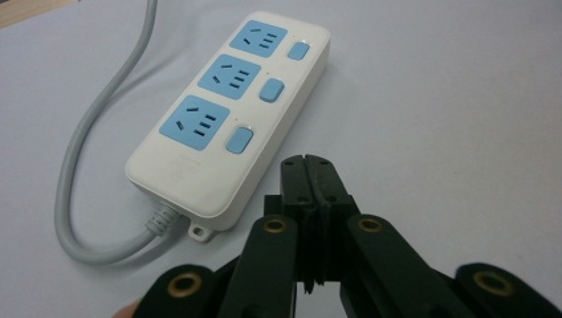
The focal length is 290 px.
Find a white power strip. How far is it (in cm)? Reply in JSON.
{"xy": [198, 163], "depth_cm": 16.6}
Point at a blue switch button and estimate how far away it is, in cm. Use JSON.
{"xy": [240, 138], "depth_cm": 17.3}
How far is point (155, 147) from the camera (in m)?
0.172
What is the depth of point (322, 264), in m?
0.079
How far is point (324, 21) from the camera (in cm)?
26.5
